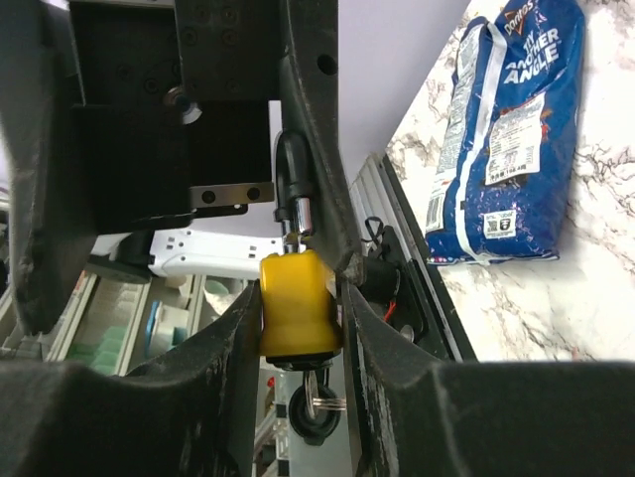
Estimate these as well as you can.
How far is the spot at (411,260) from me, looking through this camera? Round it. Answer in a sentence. It's about 55 cm away.
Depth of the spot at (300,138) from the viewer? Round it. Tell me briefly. Estimated at 13 cm.
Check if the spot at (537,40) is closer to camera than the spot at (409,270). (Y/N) Y
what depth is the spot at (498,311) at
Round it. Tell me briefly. Depth: 38 cm.
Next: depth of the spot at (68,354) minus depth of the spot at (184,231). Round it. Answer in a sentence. I'd say 158 cm.
